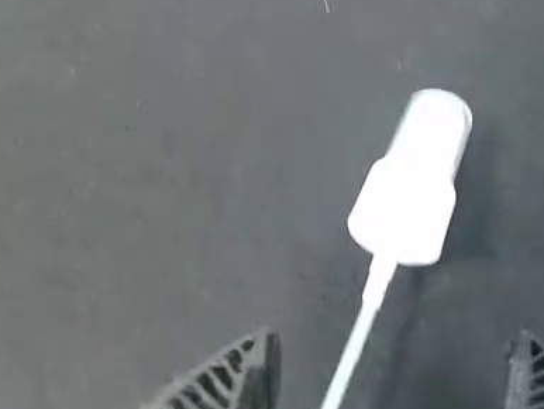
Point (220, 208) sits 17.6 centimetres from the camera.
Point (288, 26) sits 19.5 centimetres from the camera.
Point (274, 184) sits 17.4 centimetres from the camera.
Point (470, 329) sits 14.8 centimetres from the camera.
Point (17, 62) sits 21.5 centimetres from the camera.
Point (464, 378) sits 14.4 centimetres from the camera.
